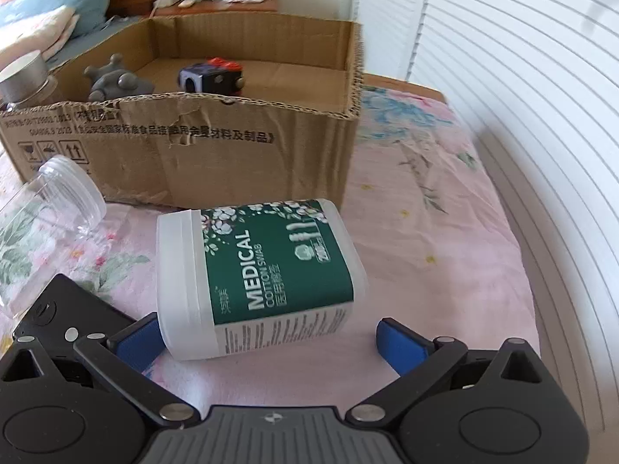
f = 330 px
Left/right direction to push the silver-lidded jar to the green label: right.
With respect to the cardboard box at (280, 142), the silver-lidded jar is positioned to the left in the frame.
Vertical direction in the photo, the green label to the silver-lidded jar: up.
